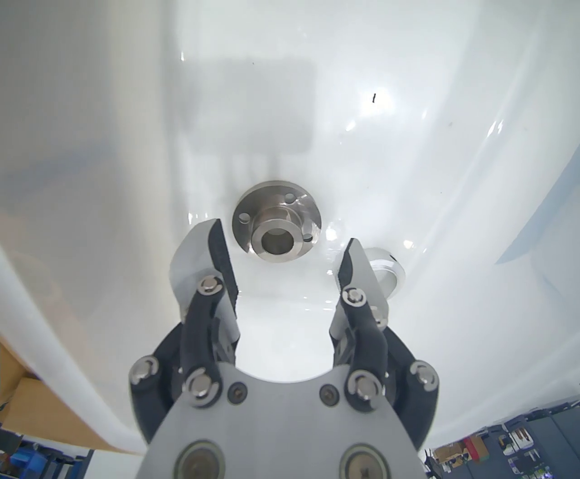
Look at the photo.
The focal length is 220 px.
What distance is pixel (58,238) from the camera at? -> ~84 millimeters
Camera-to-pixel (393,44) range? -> ~94 millimeters
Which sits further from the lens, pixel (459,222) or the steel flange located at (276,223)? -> Pixel (459,222)
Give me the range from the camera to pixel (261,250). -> ~123 millimeters
